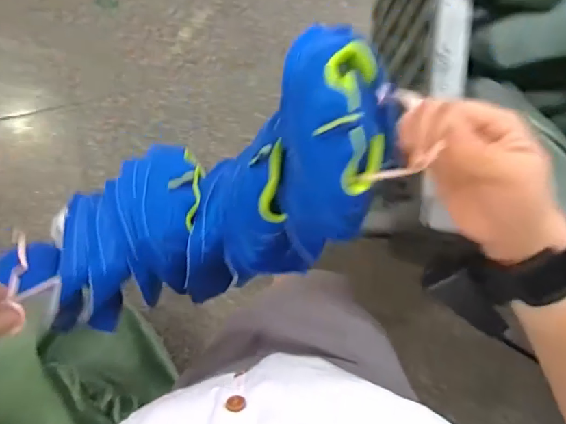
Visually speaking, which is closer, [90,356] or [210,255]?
[210,255]

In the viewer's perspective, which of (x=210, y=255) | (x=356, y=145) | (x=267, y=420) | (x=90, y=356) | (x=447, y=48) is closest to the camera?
(x=267, y=420)

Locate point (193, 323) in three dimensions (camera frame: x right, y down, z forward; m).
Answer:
(-0.259, 0.321, 1.354)

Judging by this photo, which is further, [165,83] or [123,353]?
[165,83]

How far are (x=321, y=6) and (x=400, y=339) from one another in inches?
40.49

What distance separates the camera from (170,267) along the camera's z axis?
50.1 cm

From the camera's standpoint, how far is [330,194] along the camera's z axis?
1.180 feet

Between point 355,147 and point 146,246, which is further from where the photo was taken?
point 146,246

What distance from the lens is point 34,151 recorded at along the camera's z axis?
1.387 meters

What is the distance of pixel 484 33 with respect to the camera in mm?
617

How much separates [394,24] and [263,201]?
77.0cm

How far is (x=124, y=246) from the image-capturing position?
1.657 feet

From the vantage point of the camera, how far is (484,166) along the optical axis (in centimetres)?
29.1

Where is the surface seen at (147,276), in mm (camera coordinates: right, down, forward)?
(-149, 71, 512)

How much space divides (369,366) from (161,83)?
1076mm

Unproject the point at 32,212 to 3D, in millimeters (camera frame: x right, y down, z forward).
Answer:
(-768, 1, 1410)

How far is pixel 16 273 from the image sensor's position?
1.656 ft

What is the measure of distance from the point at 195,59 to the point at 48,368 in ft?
2.985

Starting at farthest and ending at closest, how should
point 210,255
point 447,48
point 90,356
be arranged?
point 90,356 > point 447,48 > point 210,255

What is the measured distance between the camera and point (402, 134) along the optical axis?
1.095ft

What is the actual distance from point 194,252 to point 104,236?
11.3cm

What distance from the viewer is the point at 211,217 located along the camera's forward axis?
0.478 m

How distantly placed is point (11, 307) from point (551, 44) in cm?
68.6
